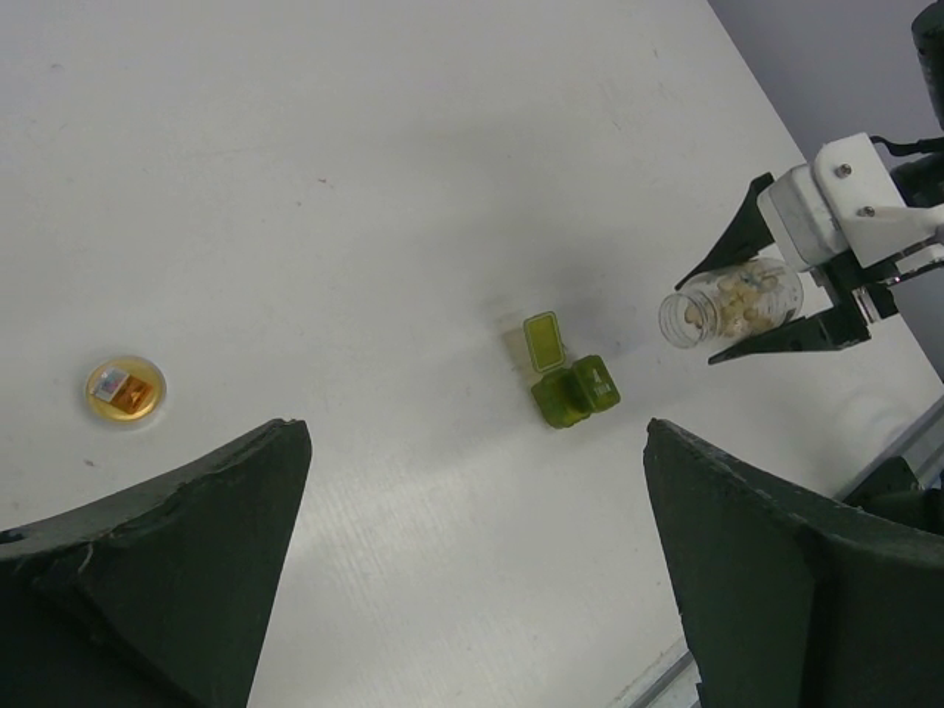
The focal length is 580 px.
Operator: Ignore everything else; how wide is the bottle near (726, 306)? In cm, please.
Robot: I'd put it at 4.6 cm.
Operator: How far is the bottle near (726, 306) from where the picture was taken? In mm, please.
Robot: Roughly 347 mm from the viewpoint.
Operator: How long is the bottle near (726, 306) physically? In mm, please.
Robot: My estimate is 97 mm.
